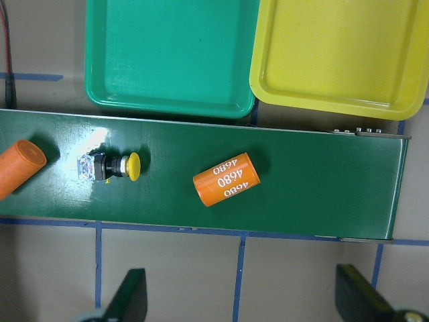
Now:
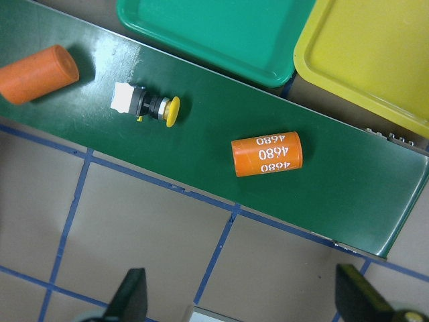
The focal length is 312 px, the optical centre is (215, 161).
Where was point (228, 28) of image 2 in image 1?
[186, 78]
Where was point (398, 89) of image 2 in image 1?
[353, 84]
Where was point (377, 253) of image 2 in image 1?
[384, 237]
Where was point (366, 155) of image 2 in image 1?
[341, 154]
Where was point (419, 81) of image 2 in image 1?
[370, 71]
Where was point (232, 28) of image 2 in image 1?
[190, 77]
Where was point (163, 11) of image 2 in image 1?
[127, 81]
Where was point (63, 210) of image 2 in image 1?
[90, 278]
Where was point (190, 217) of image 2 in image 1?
[204, 251]
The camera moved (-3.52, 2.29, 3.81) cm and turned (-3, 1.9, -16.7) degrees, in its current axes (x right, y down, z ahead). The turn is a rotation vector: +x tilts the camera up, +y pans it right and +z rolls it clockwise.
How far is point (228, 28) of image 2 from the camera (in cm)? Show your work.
Same point in image 1: (186, 78)
Lens distortion: small
With the camera's turn undone = (186, 78) rotated by (3, -1.9, 16.7) degrees = (203, 54)
Parallax in y = 54 - 28 = 26 px
Pixels from centre = 54 - 161 = -107 px
Depth = (focal length * move down - pixels from centre * move ahead) / parallax = (312 * 2.29 - (-107) * 3.81) / 26 = (714.48 - (-407.67)) / 26 = 1122.15 / 26 = 43.2 cm
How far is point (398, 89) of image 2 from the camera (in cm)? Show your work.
Same point in image 1: (353, 84)
Lens distortion: small
With the camera's turn undone = (353, 84) rotated by (3, -1.9, 16.7) degrees = (361, 109)
Parallax in x = 361 - 398 = -37 px
Pixels from centre = 361 - 215 = 146 px
Depth = (focal length * move right - pixels from centre * move ahead) / parallax = (312 * (-3.52) - 146 * 3.81) / (-37) = (-1098.24 - 556.26) / (-37) = -1654.5 / (-37) = 44.7 cm
